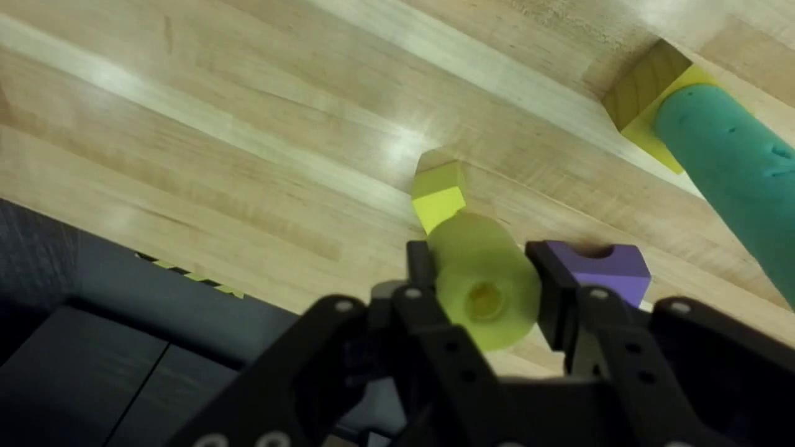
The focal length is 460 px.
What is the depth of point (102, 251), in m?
1.98
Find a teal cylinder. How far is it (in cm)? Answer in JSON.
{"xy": [735, 157], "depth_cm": 19.5}
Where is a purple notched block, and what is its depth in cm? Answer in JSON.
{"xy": [617, 270], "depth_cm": 35.4}
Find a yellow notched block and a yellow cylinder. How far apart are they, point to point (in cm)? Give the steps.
Yellow notched block: at (437, 188), depth ~ 32.8 cm
Yellow cylinder: at (487, 275), depth ~ 14.2 cm
Gap across the image ~ 4.2 cm
Depth gap = 32.8 - 14.2 = 18.6 cm
Distance = sqrt(gap across the image**2 + depth gap**2) = sqrt(4.2**2 + 18.6**2) = 19.1 cm
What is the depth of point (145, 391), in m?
2.10
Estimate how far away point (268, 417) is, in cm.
8.2
